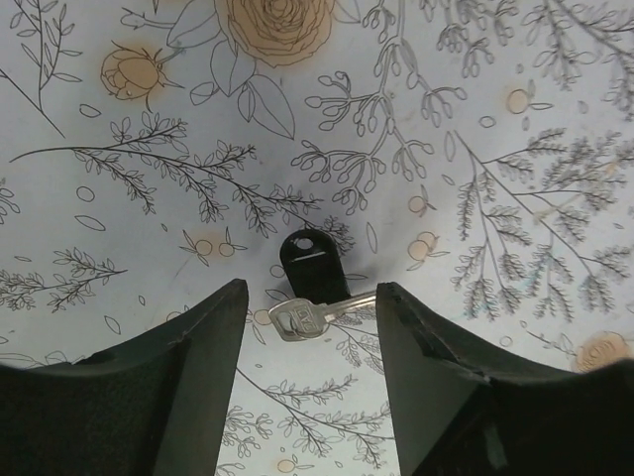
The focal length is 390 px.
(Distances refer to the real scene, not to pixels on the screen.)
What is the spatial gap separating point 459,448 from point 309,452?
151 mm

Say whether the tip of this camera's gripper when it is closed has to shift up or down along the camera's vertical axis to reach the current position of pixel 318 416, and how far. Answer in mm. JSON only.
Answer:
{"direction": "down", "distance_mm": 67}

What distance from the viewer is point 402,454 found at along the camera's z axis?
0.113 meters

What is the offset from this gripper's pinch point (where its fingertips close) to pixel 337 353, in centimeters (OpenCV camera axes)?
(1.2, 3.3, 3.0)

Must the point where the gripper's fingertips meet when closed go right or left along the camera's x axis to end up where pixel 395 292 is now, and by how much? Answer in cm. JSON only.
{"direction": "right", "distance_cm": 2.9}

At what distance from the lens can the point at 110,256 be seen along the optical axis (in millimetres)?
153

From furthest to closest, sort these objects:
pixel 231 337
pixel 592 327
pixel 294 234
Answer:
1. pixel 592 327
2. pixel 294 234
3. pixel 231 337

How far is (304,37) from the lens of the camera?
0.133 metres

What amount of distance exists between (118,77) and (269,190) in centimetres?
6.5

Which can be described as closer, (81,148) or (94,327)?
(81,148)

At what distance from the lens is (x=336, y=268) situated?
6.03 inches

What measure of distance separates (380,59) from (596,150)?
99 mm

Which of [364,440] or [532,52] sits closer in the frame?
[532,52]

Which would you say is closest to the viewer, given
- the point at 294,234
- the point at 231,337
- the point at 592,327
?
the point at 231,337

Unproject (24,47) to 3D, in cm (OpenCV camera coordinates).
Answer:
(-9.8, -6.5, 12.6)

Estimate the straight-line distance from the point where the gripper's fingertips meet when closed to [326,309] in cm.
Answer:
1.9

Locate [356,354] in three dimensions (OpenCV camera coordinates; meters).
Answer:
(0.017, 0.052, 0.180)

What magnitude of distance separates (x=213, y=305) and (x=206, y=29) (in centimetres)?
9.3

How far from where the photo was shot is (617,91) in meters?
0.150

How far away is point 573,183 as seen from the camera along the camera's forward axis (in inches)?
6.37

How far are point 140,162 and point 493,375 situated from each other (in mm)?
134

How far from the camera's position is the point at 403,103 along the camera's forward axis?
0.144 meters

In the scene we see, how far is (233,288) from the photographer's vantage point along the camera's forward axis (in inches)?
5.23

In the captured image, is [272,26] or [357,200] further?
[357,200]

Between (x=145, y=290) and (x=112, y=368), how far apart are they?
100 mm

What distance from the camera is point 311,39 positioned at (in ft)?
0.439

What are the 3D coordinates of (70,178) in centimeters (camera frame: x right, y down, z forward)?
(-9.2, -2.4, 14.1)
